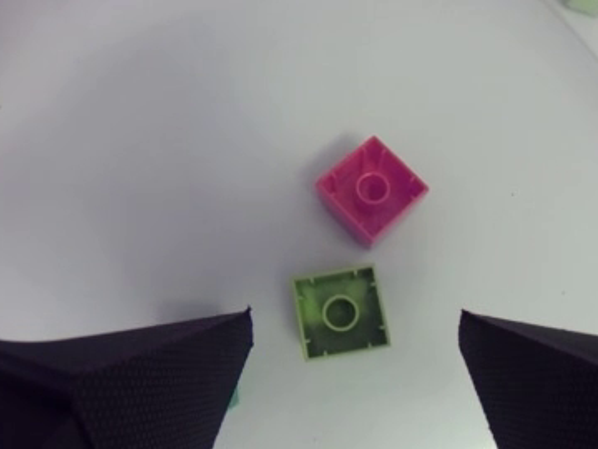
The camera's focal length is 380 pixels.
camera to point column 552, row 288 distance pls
14 cm.
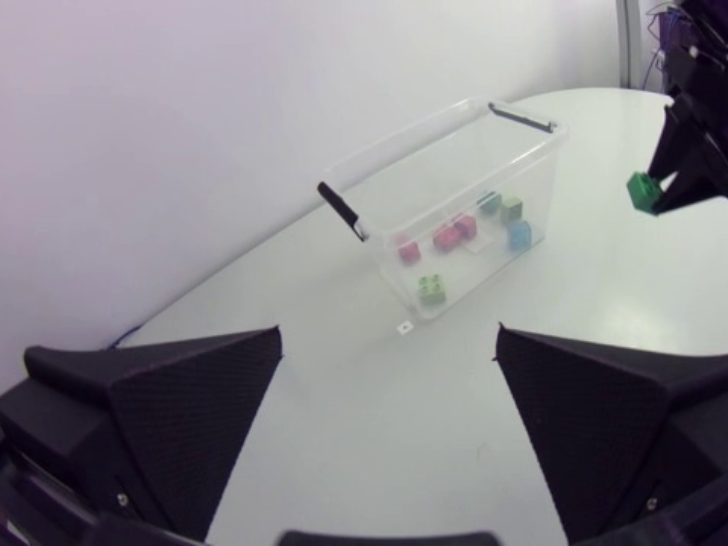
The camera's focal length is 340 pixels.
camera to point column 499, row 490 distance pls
27 cm.
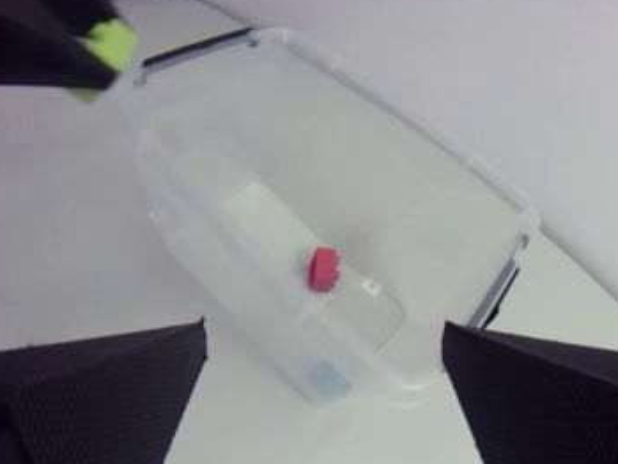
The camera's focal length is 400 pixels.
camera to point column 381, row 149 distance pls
33 cm.
